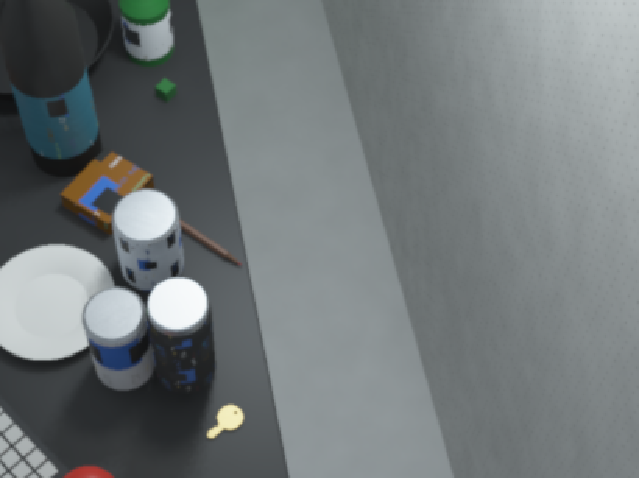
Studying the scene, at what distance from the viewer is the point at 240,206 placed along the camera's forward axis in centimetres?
225.3

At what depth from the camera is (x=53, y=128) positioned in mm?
1269

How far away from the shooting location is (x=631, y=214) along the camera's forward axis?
1.075m

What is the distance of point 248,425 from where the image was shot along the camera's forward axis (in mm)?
1191

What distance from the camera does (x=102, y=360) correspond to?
1145 mm

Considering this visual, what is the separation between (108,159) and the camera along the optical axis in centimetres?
133.8
